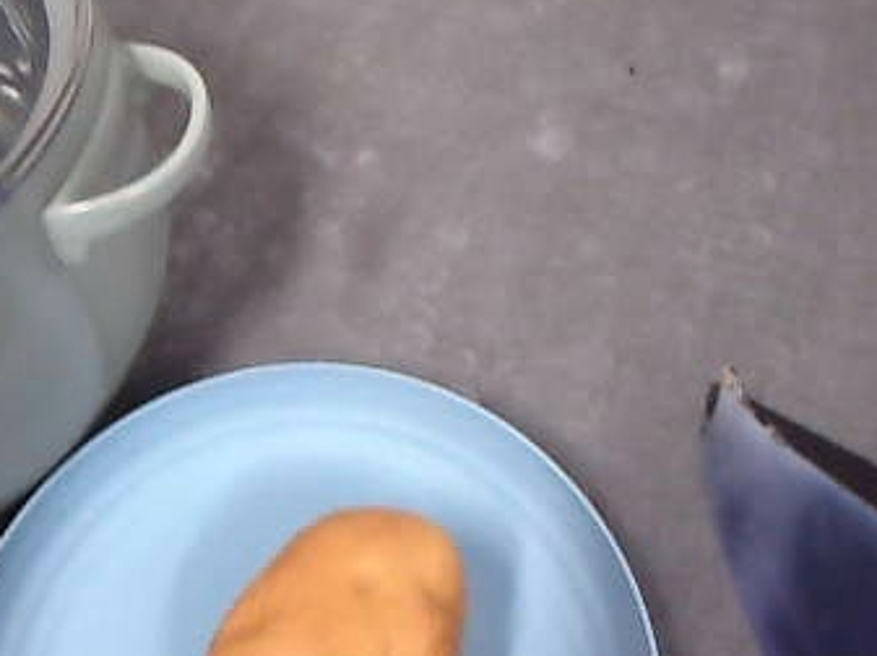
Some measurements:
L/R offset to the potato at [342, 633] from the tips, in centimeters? right by 1.2
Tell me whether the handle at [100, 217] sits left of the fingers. Yes
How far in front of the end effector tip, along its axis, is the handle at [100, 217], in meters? 0.186
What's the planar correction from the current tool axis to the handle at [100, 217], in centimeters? left by 5.4, then down by 5.3
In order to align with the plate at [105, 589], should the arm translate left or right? left
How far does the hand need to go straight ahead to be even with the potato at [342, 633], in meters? 0.123
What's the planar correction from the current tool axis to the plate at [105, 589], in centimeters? left by 6.0, then down by 17.9
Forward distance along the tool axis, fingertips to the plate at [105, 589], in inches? 7.3
